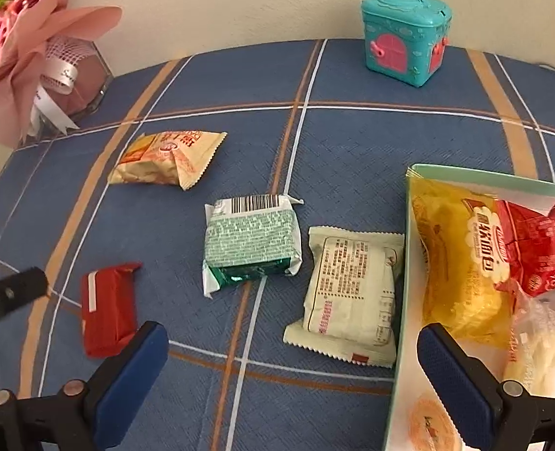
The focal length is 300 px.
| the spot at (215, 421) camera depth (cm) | 16 |
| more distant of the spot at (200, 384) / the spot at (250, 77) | spot at (250, 77) |
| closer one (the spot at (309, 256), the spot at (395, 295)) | spot at (395, 295) |
